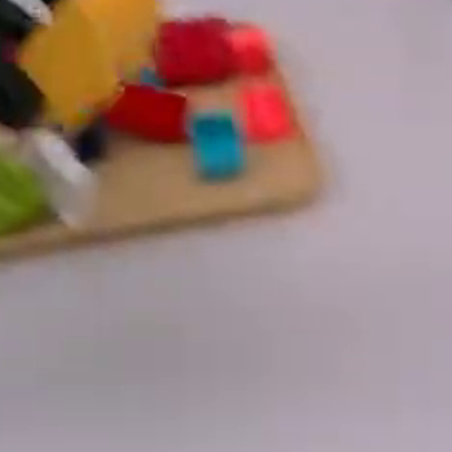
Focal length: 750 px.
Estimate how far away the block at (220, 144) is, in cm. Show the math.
True size ≈ 3.2 cm
Edges: (195, 149), (242, 140)
Size in the image = √((242 − 195)² + (149 − 140)²) = 48 px
Depth = focal length × true size ÷ size in the image = 750 × 3.2 ÷ 48 = 50.0 cm
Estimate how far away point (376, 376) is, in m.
0.376
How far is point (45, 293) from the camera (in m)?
0.434
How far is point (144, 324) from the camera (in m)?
0.411
